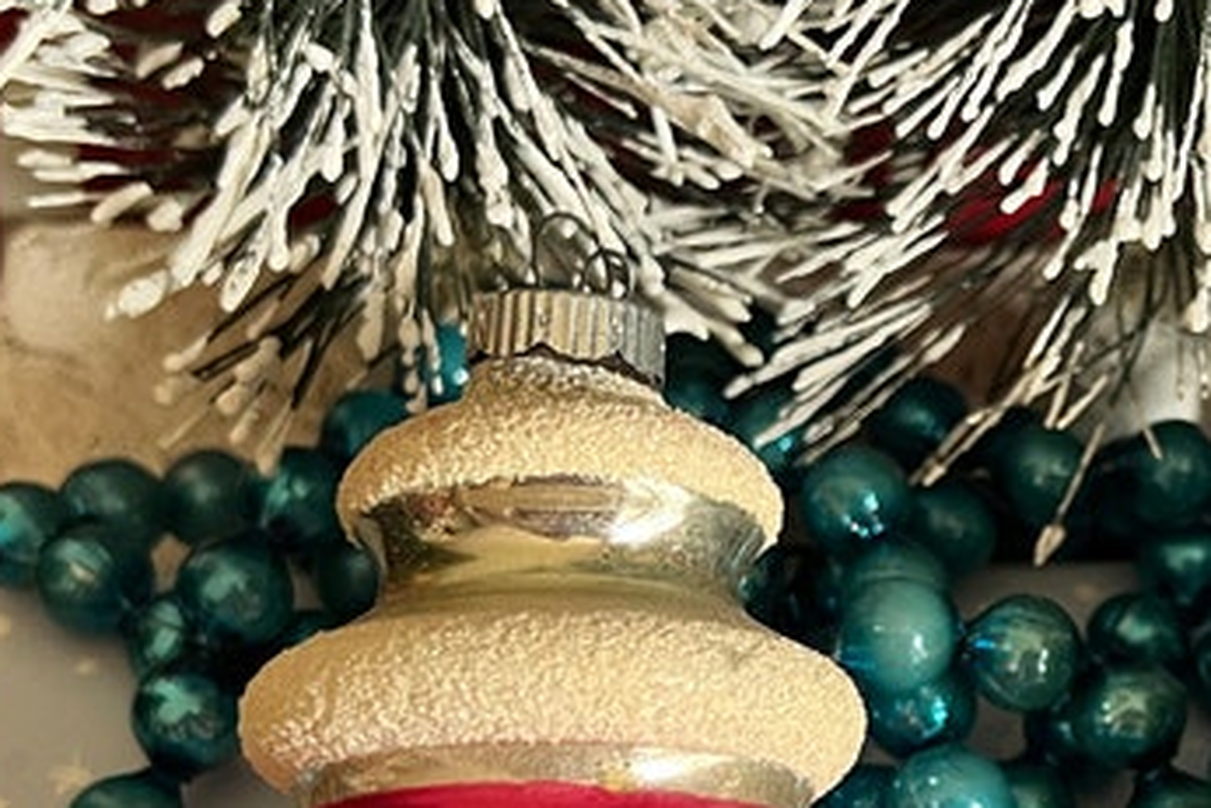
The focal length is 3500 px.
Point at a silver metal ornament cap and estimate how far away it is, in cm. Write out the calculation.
Location: (568, 327)
Edges: (470, 316), (659, 341)
Size in the image = sqrt((659 - 470)^2 + (341 - 316)^2) = 191 px
Actual size ≈ 1.5 cm
Depth = focal length * actual size / size in the image = 3500 * 1.5 / 191 = 27.5 cm
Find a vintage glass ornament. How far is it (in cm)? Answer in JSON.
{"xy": [547, 795], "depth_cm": 25.8}
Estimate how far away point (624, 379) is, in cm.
28.1
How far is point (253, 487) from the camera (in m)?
0.33
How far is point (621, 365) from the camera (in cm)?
28.2
